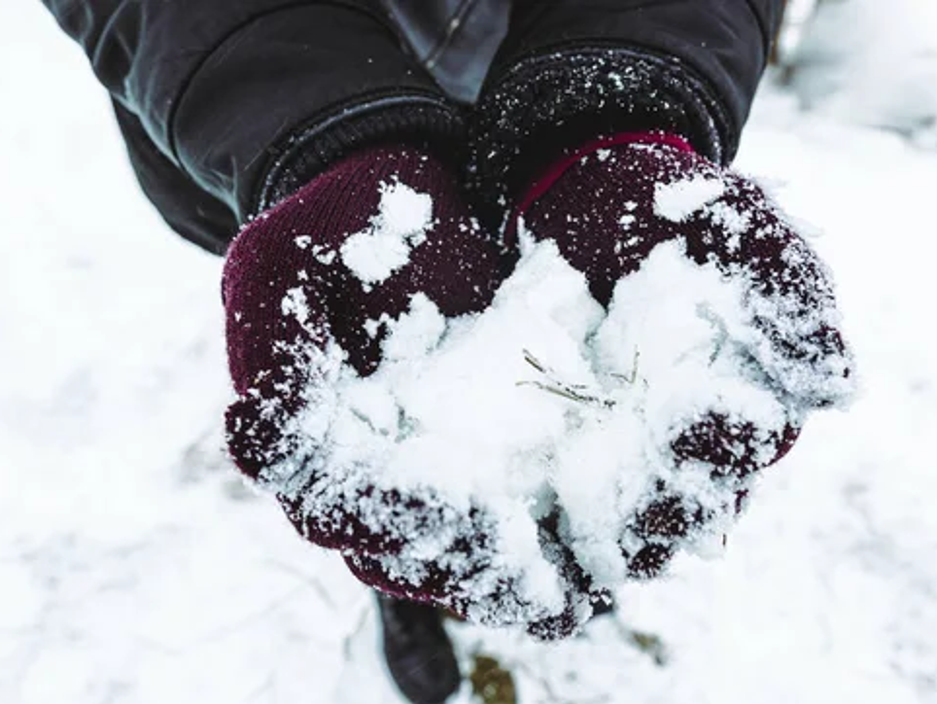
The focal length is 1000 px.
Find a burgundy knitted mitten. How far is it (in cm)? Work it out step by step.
Position in the image: (341, 325)
Opposite edges: (329, 170), (391, 594)
Size in the image = sqrt((391 - 329)^2 + (594 - 170)^2) = 429 px
Real size: about 14.1 cm
Distance from the camera = focal length * real size / size in the image = 1000 * 14.1 / 429 = 32.9 cm
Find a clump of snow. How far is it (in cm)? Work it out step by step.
Position in the image: (551, 411)
Opposite edges: (271, 487), (801, 323)
Size in the image = sqrt((801 - 271)^2 + (487 - 323)^2) = 555 px
Real size: about 18.6 cm
Distance from the camera = focal length * real size / size in the image = 1000 * 18.6 / 555 = 33.5 cm
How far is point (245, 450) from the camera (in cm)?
29.7
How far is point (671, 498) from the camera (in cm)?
32.2
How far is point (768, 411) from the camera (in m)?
0.32
